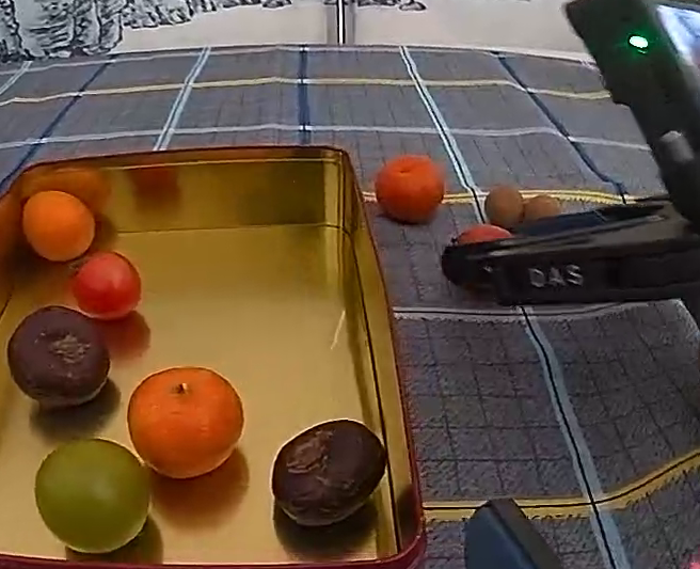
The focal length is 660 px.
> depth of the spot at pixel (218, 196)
about 35 centimeters
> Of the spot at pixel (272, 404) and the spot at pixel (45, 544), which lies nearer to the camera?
the spot at pixel (45, 544)
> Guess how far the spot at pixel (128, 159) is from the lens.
about 33 centimeters
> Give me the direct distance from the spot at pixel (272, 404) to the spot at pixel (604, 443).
about 14 centimeters
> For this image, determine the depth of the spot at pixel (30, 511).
about 20 centimeters
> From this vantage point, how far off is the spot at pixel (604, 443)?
about 24 centimeters
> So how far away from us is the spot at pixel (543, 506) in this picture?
about 22 centimeters
